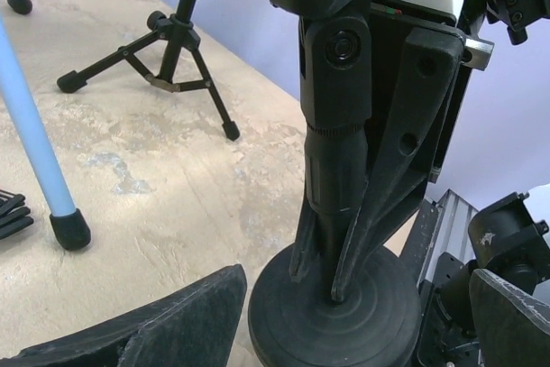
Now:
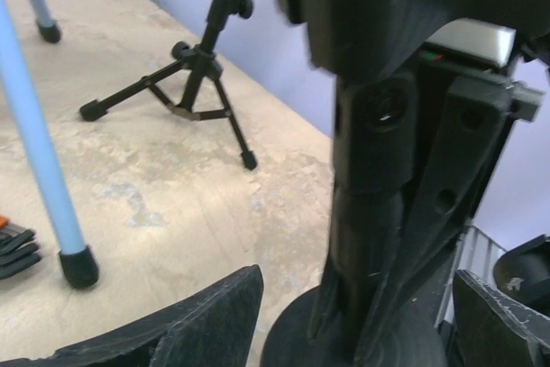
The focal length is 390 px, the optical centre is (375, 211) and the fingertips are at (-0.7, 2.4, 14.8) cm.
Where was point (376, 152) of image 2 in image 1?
[337, 89]
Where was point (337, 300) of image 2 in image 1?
[315, 240]
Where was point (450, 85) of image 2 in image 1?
[407, 35]
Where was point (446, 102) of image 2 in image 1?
[404, 50]
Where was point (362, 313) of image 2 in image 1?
[337, 250]
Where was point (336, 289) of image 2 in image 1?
[313, 228]
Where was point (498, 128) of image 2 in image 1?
[452, 74]
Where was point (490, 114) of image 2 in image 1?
[444, 60]
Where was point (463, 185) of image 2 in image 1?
[423, 128]
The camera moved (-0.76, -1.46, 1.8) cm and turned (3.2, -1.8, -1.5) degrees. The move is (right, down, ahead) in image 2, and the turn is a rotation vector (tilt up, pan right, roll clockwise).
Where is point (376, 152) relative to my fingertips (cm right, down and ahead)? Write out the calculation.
Same point in image 1: (337, 89)
Lens distortion: small
With the camera's turn undone = (337, 89) rotated by (-3.2, 1.8, 1.5) degrees = (353, 112)
Parallax in y = 112 − 152 = -40 px
Pixels from centre = 112 − 211 = -99 px
Depth = (focal length × move down − pixels from centre × move ahead) / parallax = (390 × (-1.46) − (-99) × 1.8) / (-40) = (-569.4 − (-178.2)) / (-40) = -391.2 / (-40) = 9.8 cm
Right of the camera = (x − centre x) × depth / focal length = (376 − 375) × 9.8 / 390 = 0.0 cm
Down from the camera = (y − centre y) × depth / focal length = (152 − 211) × 9.8 / 390 = -1.5 cm
From the fingertips = (right, down, depth) − fingertips = (0.0, -1.5, 9.8) − (-0.7, 2.4, 14.8) = (0.7, -3.9, -5.0) cm
Between the fingers? no
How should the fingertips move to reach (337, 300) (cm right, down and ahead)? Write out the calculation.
Same point in image 1: (315, 240)
Lens distortion: small
With the camera's turn undone = (315, 240) rotated by (-3.2, 1.8, 1.5) degrees = (326, 260)
Parallax in y = 260 − 300 = -40 px
Pixels from centre = 260 − 211 = 49 px
Depth = (focal length × move down − pixels from centre × move ahead) / parallax = (390 × (-1.46) − 49 × 1.8) / (-40) = (-569.4 − 88.2) / (-40) = -657.6 / (-40) = 16.4 cm
Right of the camera = (x − centre x) × depth / focal length = (337 − 375) × 16.4 / 390 = -1.6 cm
Down from the camera = (y − centre y) × depth / focal length = (300 − 211) × 16.4 / 390 = 3.7 cm
From the fingertips = (right, down, depth) − fingertips = (-1.6, 3.7, 16.4) − (-0.7, 2.4, 14.8) = (-0.9, 1.3, 1.6) cm
Between the fingers? no
